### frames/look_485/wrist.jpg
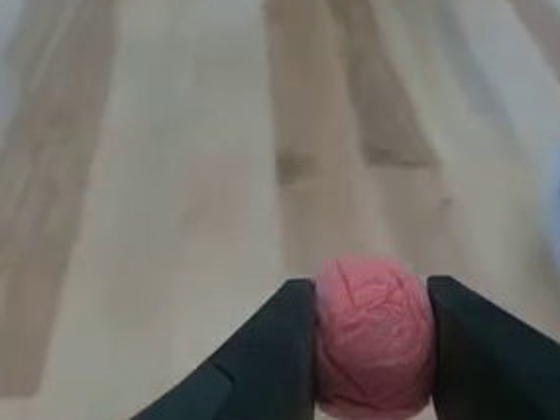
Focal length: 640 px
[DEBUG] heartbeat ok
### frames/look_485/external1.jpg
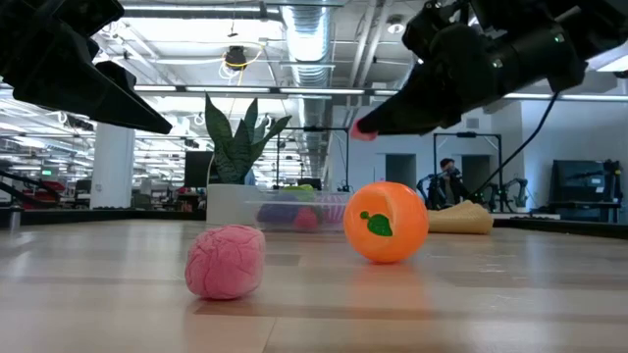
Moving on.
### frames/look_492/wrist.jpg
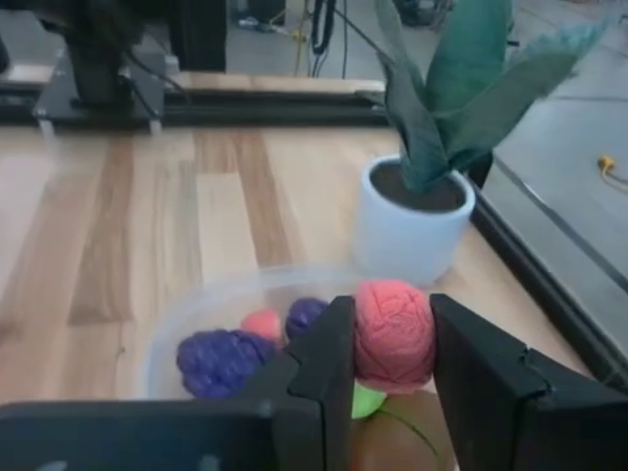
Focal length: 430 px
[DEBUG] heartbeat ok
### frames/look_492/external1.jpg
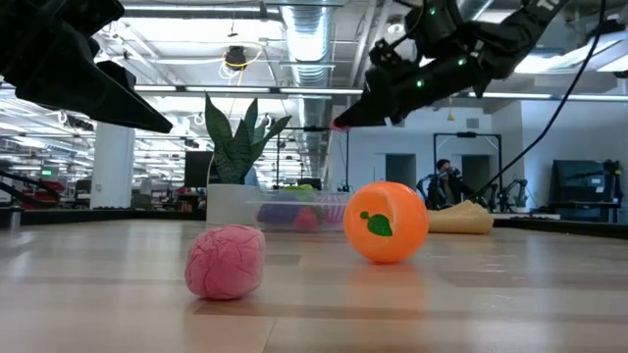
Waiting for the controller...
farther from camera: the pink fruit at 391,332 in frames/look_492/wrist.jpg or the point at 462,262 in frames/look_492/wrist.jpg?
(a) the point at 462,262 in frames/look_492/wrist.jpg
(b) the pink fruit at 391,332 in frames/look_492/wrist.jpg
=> (a) the point at 462,262 in frames/look_492/wrist.jpg
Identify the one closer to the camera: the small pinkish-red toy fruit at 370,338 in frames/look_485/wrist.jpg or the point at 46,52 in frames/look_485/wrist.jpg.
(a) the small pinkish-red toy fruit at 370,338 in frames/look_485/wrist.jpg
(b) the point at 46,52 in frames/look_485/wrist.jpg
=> (a) the small pinkish-red toy fruit at 370,338 in frames/look_485/wrist.jpg
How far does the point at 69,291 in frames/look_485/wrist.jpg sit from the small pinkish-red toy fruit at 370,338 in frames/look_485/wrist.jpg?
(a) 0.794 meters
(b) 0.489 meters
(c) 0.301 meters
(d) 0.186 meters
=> (d) 0.186 meters
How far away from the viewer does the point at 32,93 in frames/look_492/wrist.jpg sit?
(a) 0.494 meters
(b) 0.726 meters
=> (a) 0.494 meters
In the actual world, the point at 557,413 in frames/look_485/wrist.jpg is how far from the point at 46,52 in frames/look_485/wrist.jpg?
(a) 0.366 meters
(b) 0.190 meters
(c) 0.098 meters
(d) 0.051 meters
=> (a) 0.366 meters
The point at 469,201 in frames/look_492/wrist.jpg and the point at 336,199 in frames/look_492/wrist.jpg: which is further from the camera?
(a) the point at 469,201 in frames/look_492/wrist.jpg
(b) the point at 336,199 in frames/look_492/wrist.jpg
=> (b) the point at 336,199 in frames/look_492/wrist.jpg
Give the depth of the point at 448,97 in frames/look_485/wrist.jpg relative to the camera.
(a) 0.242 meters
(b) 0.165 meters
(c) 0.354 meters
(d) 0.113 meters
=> (c) 0.354 meters
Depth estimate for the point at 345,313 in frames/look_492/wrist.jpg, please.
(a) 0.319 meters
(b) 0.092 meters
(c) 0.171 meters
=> (b) 0.092 meters
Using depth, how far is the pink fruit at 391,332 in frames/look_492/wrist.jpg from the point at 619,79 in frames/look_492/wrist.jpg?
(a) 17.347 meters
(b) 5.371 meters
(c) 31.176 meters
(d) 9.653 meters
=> (b) 5.371 meters
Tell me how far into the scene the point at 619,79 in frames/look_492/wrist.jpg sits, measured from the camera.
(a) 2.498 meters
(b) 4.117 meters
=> (b) 4.117 meters
